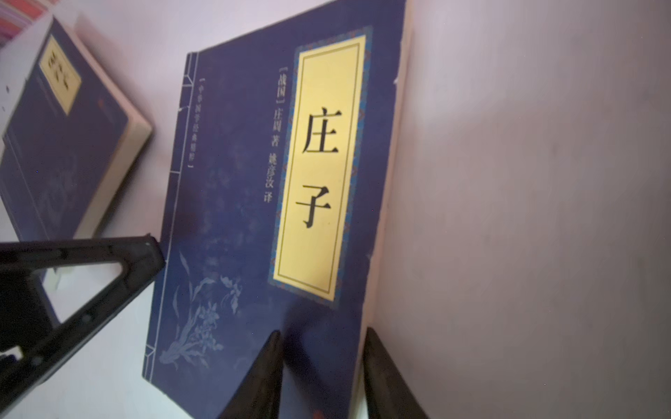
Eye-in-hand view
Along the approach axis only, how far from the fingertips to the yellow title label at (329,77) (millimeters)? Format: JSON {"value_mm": 50}
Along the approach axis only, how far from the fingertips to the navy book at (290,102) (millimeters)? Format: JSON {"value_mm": 56}
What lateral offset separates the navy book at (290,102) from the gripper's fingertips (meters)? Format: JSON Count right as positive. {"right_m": -0.018}
